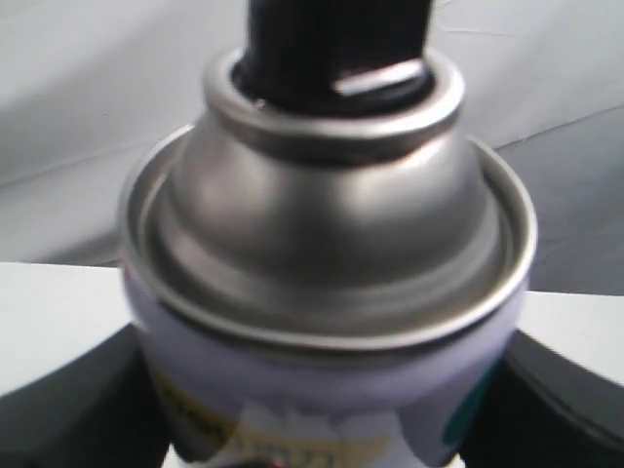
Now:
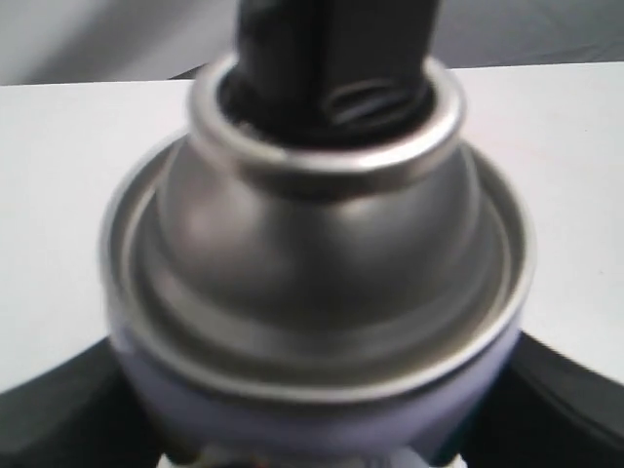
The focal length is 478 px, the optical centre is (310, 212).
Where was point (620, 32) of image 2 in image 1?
[582, 229]
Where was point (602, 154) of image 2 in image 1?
hidden
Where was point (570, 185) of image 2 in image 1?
hidden
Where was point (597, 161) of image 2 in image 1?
hidden
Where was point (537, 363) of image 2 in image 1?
on the gripper
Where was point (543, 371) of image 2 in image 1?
on the gripper
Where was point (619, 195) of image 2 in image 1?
hidden
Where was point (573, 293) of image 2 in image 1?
out of view
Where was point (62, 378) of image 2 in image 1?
on the gripper
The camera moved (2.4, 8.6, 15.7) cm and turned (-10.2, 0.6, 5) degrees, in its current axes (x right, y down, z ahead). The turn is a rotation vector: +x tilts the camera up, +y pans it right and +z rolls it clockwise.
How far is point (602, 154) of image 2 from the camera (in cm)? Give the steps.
Same point in image 1: hidden, so can't triangulate
Estimated depth ≈ 29.4 cm
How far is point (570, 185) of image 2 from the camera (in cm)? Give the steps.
Same point in image 1: hidden, so can't triangulate
Estimated depth ≈ 27.3 cm
